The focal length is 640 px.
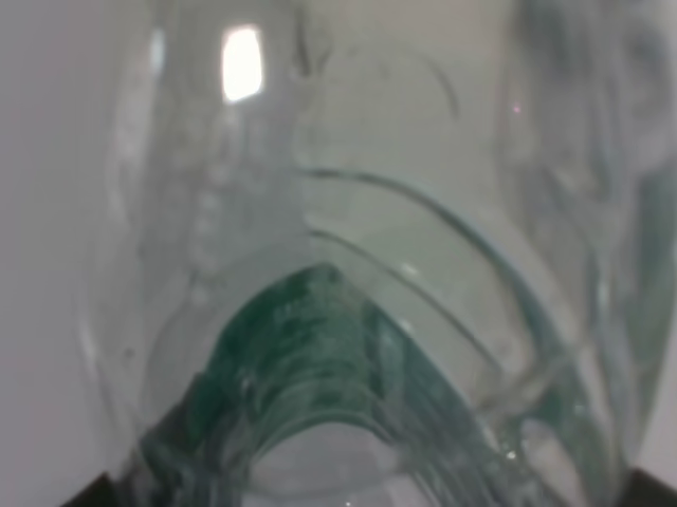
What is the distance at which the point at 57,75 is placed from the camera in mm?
274

